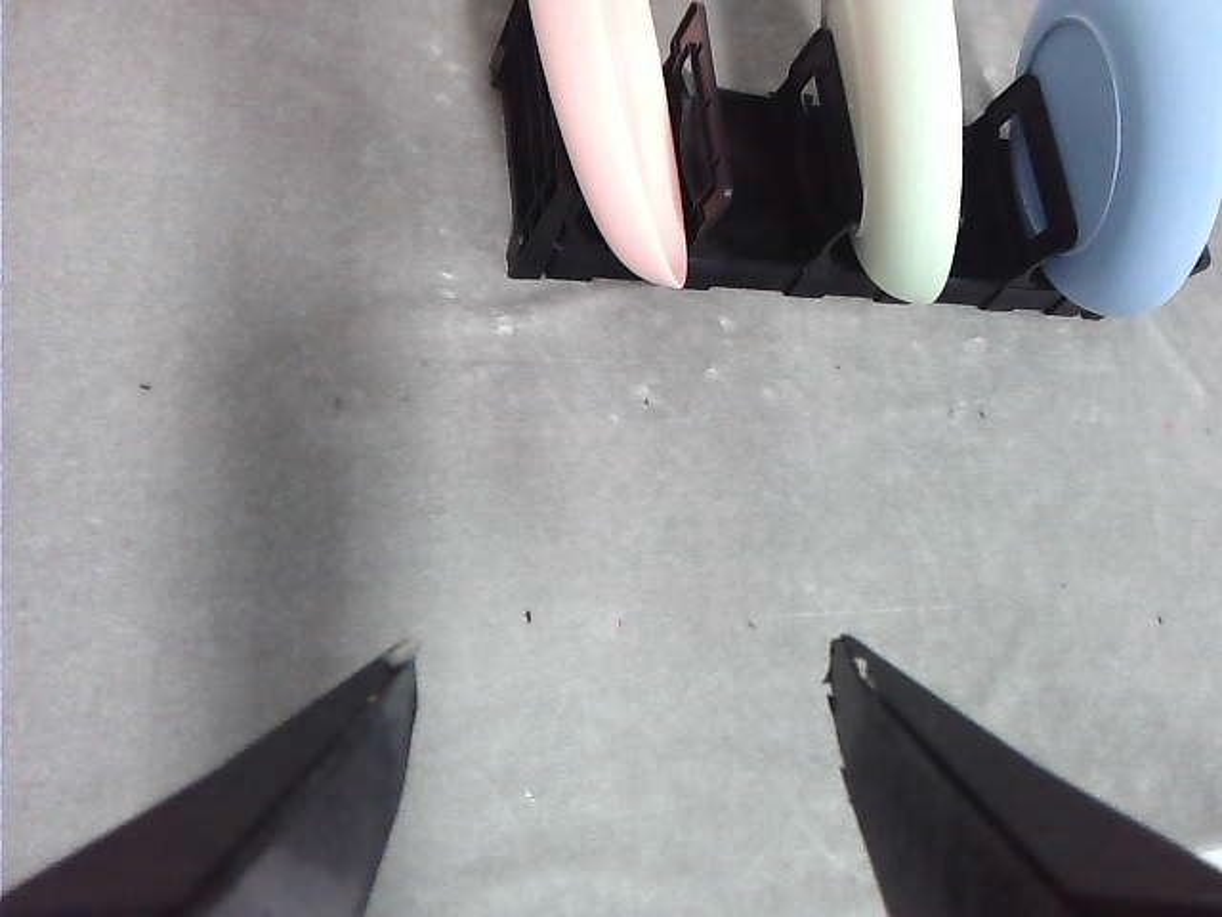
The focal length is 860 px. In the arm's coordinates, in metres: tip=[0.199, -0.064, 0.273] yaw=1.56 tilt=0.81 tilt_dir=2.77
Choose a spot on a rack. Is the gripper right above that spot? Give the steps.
Rack: at (762, 193)
Spot straight below the gripper: (405, 760)
Gap right in the picture ≈ 0.162 m
Gap up in the picture ≈ 0.297 m
Picture right, in the arm's axes = (cos(yaw), sin(yaw)) = (cos(1.56), sin(1.56)) = (0.011, 1.000)
Picture up, in the arm's axes = (-sin(yaw), cos(yaw)) = (-1.000, 0.011)
Move = gap right × picture right + gap up × picture up = 0.162 × (0.011, 1.000) + 0.297 × (-1.000, 0.011) = (-0.295, 0.165) m
Target = tip + move = (0.199, -0.064) + (-0.295, 0.165) = (-0.096, 0.101) m
Length of the move = √((-0.295)² + 0.165²) = 0.338 m
Lined up (within 0.02 m)? 0.338 ≥ 0.02, so no
